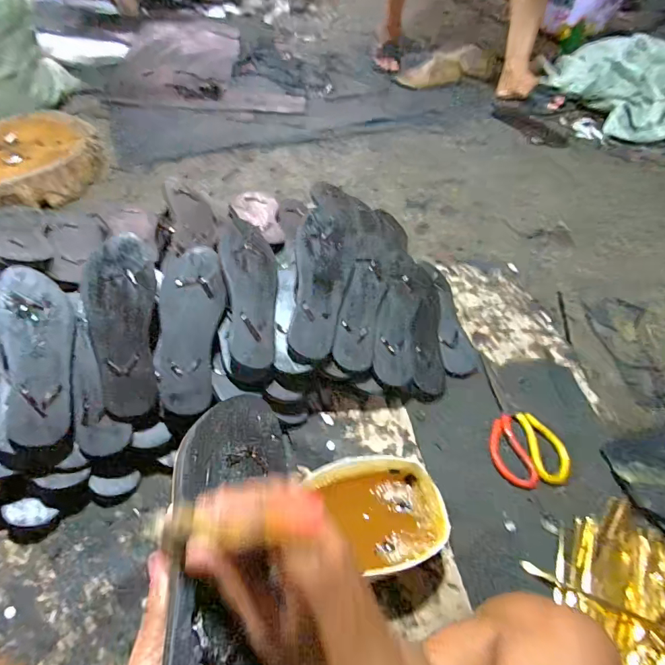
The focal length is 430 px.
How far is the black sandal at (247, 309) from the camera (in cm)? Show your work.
Edges: (246, 220), (253, 389)
Real span ≈ 26.2 cm
Span in pixels = sqrt((253 - 246)^2 + (389 - 220)^2) = 169 px
Depth = focal length * real span / span in pixels = 430 * 26.2 / 169 = 66.7 cm
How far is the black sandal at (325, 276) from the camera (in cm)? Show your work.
Edges: (328, 209), (315, 364)
Real span ≈ 24.7 cm
Span in pixels = sqrt((328 - 315)^2 + (364 - 209)^2) = 156 px
Depth = focal length * real span / span in pixels = 430 * 24.7 / 156 = 68.1 cm
